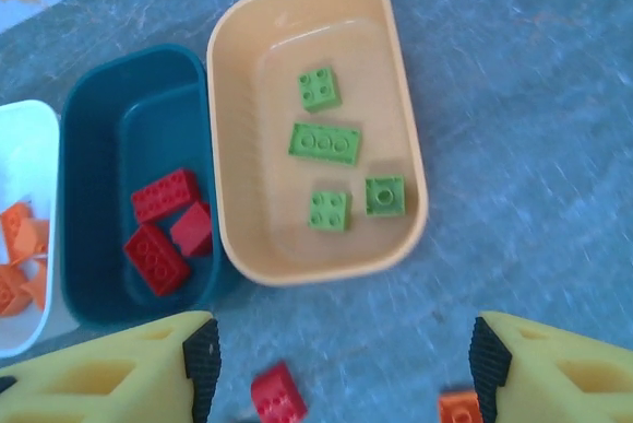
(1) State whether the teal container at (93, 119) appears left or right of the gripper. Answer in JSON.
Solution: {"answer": "left"}
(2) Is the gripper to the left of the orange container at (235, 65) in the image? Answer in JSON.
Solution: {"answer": false}
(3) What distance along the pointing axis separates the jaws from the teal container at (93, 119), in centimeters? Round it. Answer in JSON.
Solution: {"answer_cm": 34}
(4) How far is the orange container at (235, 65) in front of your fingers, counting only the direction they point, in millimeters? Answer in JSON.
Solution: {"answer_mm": 329}
